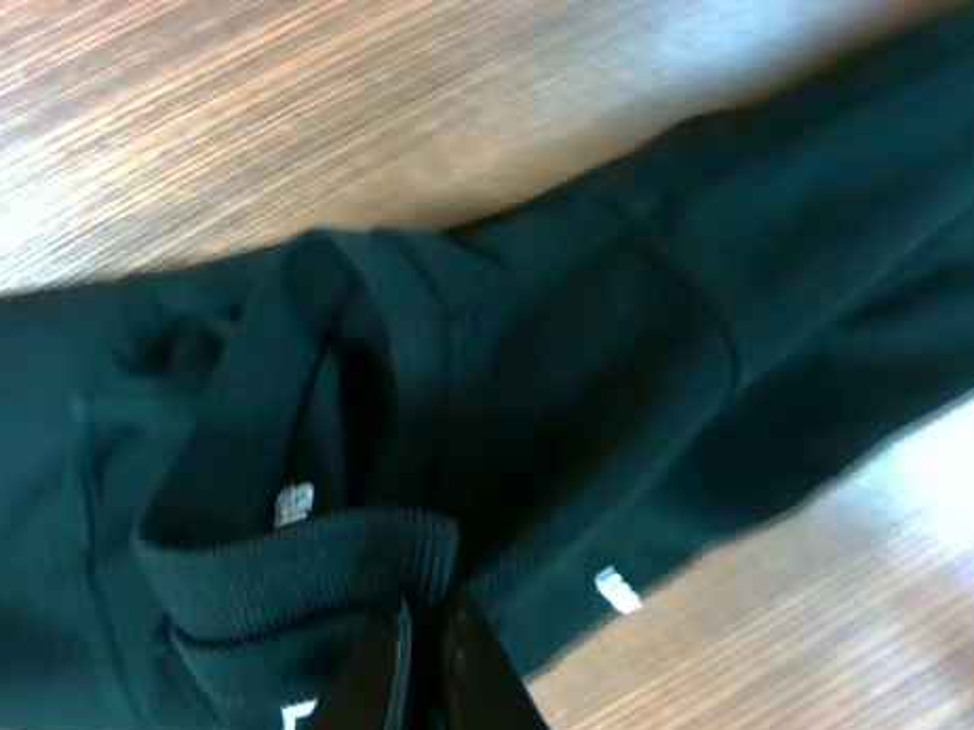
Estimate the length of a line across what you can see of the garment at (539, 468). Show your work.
Real size ≈ 15.4 cm
Endpoints: (469, 226), (586, 627)
Size in pixels = √((586 - 469)² + (627 - 226)²) = 418 px
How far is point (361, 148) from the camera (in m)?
0.216
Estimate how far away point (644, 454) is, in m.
0.223
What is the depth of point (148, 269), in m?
0.211
